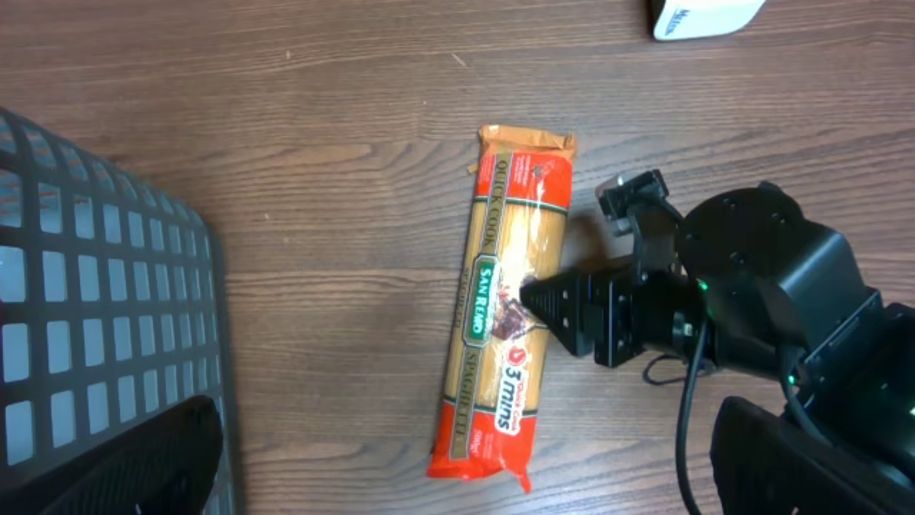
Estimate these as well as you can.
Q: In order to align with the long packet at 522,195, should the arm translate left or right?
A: right
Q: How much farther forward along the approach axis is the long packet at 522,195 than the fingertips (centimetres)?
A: 32
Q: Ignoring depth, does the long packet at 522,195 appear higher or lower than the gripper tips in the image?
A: higher
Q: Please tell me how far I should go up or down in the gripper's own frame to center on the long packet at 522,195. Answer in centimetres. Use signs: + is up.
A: -6
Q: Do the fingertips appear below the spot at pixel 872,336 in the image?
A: yes
